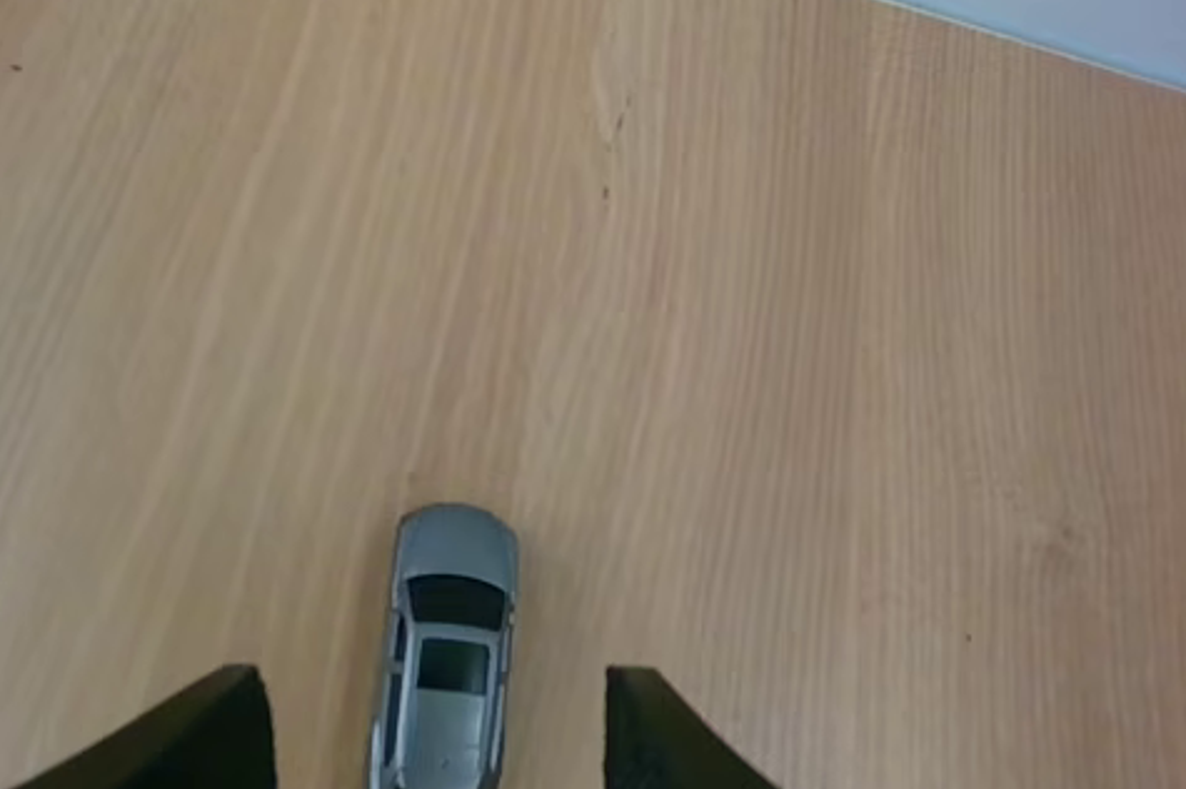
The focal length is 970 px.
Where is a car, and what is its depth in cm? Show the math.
Location: (445, 665)
Opposite edges: (381, 666), (508, 678)
Apparent size = √((508 - 381)² + (678 - 666)²) = 128 px
True size ≈ 2.5 cm
Depth = focal length × true size / apparent size = 970 × 2.5 / 128 = 18.9 cm
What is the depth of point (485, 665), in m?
0.191
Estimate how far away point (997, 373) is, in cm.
26.5
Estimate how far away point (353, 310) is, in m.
0.233
